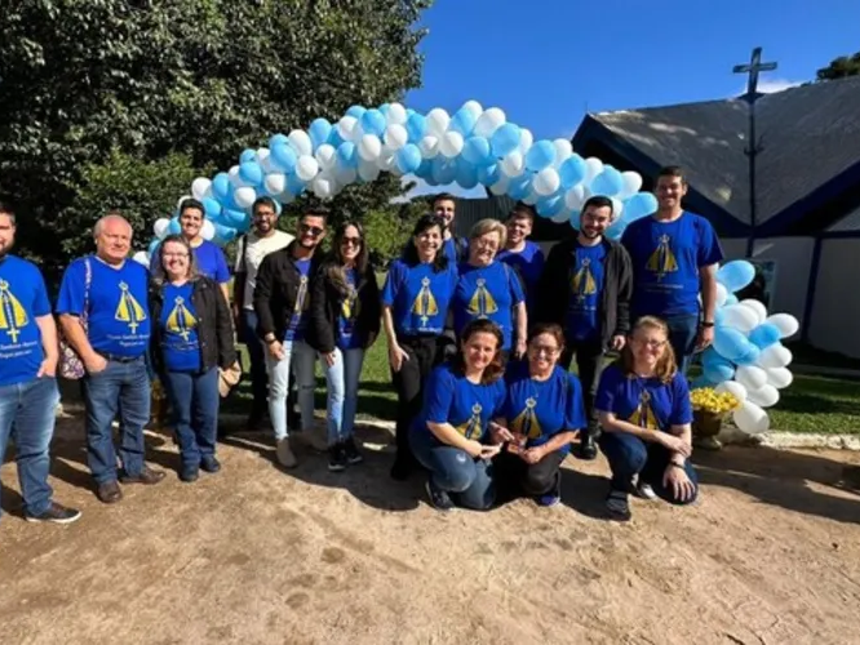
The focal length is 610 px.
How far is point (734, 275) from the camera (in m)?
5.172
